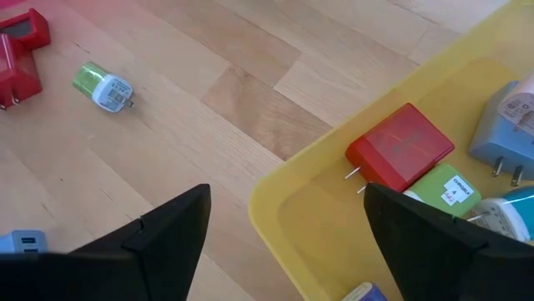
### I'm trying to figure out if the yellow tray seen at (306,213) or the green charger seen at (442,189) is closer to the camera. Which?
Depth-wise, of the yellow tray seen at (306,213) and the green charger seen at (442,189), the nearer is the green charger.

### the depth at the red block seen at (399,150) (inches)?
Measured from the camera, the red block seen at (399,150) is 7.2 in away.

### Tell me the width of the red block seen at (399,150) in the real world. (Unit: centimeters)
The red block seen at (399,150) is roughly 5.8 cm across.

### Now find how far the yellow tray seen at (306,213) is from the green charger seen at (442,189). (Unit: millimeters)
distance from the green charger seen at (442,189) to the yellow tray seen at (306,213) is roughly 91 mm

